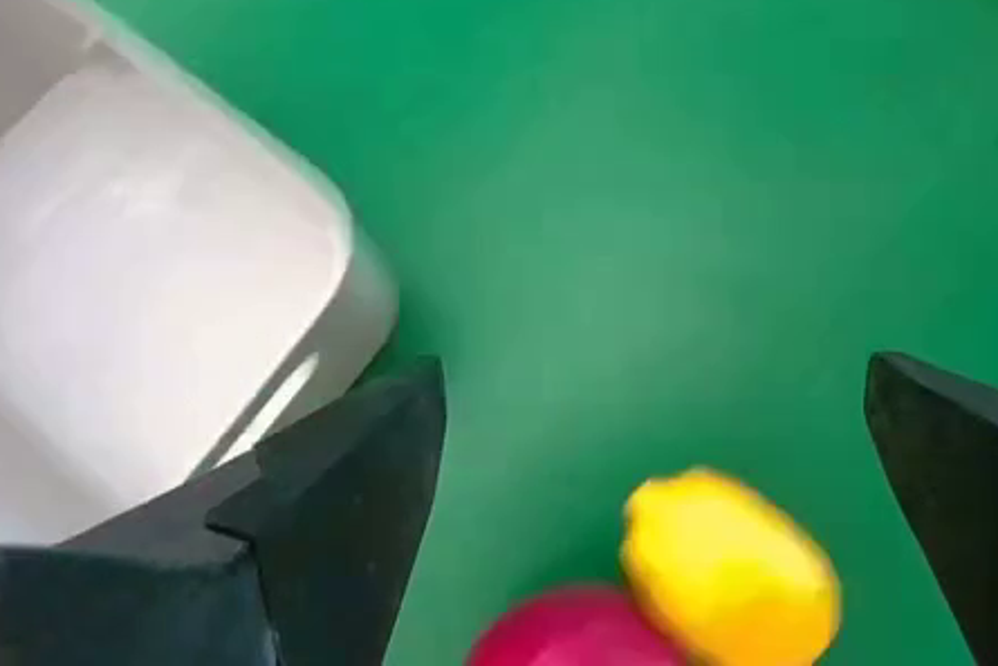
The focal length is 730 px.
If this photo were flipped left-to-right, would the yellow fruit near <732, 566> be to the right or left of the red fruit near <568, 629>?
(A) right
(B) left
(B) left
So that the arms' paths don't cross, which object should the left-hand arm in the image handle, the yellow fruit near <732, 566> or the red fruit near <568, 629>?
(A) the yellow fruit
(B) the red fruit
(B) the red fruit
